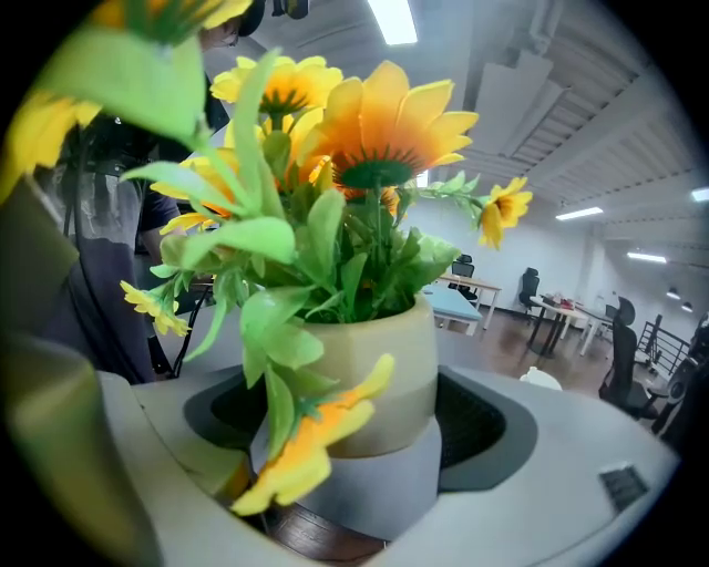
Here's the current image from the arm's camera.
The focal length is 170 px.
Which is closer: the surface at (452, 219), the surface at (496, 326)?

surface at (496, 326)

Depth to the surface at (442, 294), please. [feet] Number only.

4.5

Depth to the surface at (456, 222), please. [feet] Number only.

10.9

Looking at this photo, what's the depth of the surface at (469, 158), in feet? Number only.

7.2

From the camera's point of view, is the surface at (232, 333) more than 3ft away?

No.

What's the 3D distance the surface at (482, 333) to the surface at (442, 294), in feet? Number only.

5.5

